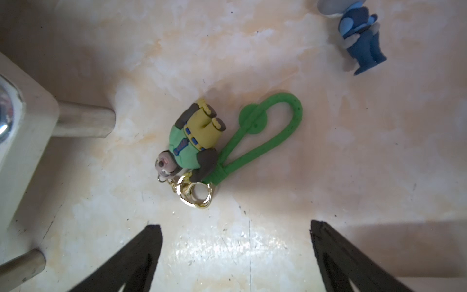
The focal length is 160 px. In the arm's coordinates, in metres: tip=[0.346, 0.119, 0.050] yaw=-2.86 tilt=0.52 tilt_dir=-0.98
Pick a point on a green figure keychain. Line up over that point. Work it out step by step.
Green figure keychain: at (192, 143)
Where the gripper would land: (244, 211)
Error right in the image ~ -0.035 m
Error up in the image ~ 0.051 m
Image right, in the arm's axes = (cos(yaw), sin(yaw)) = (cos(-2.86), sin(-2.86)) = (-0.961, -0.278)
Image up, in the arm's axes = (-sin(yaw), cos(yaw)) = (0.278, -0.961)
Move = error right * image right + error up * image up = -0.035 * (-0.961, -0.278) + 0.051 * (0.278, -0.961) = (0.048, -0.039) m
Goal = tip + move = (0.346, 0.119) + (0.048, -0.039) = (0.394, 0.080) m
Length of the move = sqrt(0.048**2 + (-0.039)**2) = 0.062 m
Lined up before moving (within 0.02 m)? 0.062 >= 0.02, so no
